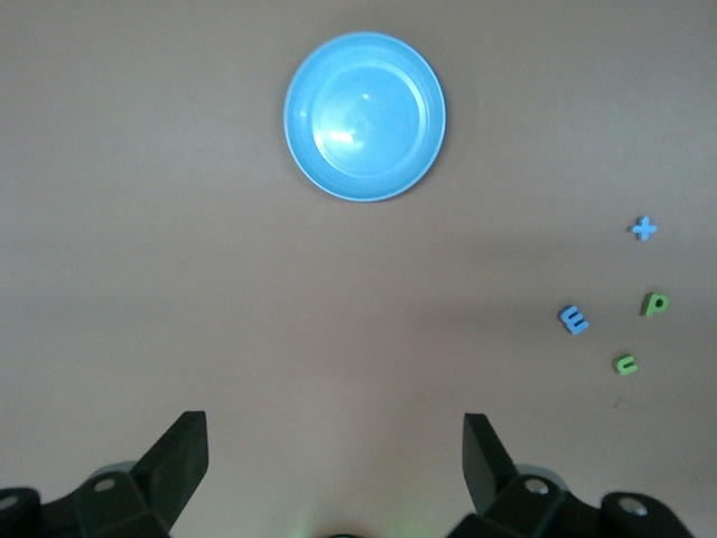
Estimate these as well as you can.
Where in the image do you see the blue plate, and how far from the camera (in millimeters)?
(364, 116), 551 millimeters
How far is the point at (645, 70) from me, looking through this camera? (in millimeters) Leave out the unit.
527
